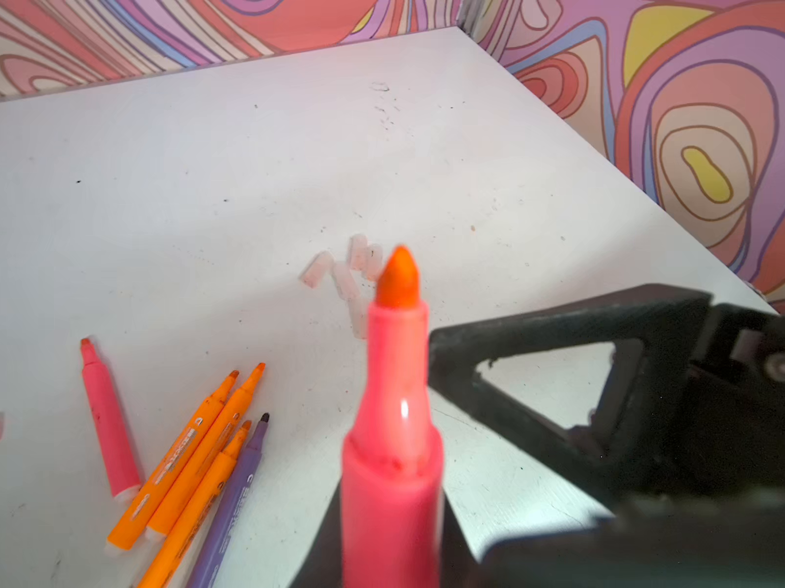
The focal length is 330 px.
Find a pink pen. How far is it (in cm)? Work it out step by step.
Pixel: (97, 380)
Opposite edges: (89, 341), (129, 500)
Size in the image = √((129 − 89)² + (500 − 341)²) = 164 px
Physical size ≈ 11.9 cm
Distance = focal length × physical size ÷ size in the image = 330 × 11.9 ÷ 164 = 23.9 cm
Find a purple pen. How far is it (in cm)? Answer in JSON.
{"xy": [205, 570], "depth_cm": 20.8}
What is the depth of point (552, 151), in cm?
52.3
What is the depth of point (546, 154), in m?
0.516
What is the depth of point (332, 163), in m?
0.417
